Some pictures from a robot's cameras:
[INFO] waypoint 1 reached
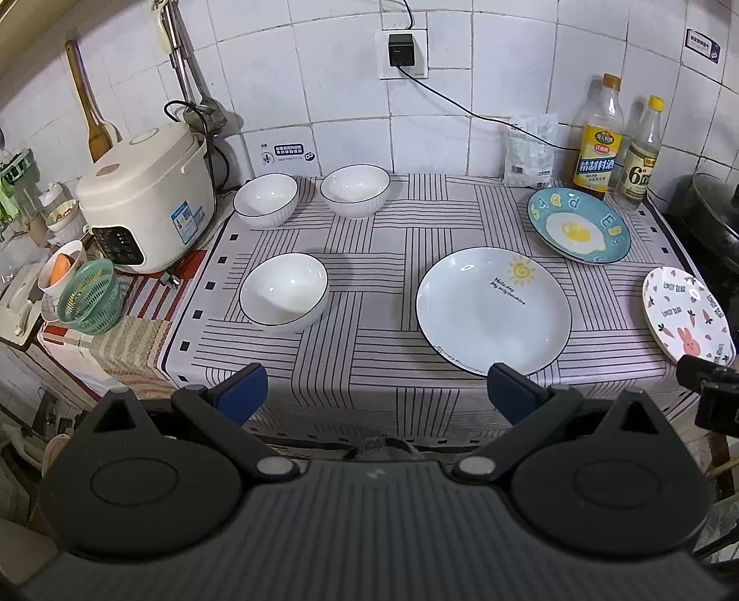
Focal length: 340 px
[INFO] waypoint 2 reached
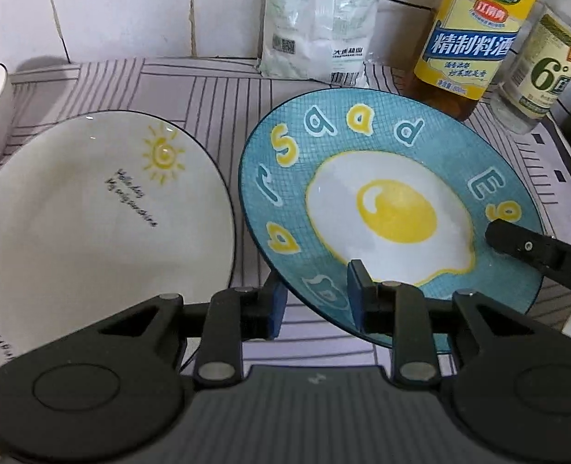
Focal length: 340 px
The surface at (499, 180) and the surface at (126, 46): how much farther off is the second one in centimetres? 8.3 centimeters
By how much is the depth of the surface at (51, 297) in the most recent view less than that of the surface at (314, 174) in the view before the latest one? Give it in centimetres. 51.6 centimeters
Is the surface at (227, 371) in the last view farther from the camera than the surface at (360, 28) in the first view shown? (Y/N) N
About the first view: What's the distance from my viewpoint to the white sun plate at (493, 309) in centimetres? 43.6 centimeters
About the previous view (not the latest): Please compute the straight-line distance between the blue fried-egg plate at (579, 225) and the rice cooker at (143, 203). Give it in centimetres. 72.1 centimeters
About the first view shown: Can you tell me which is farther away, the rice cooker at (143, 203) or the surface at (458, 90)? the surface at (458, 90)
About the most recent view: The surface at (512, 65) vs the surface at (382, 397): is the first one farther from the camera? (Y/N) Y
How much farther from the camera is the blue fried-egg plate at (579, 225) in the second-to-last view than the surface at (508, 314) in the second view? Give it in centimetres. 44.4 centimeters
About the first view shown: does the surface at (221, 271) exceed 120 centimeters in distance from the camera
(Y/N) N
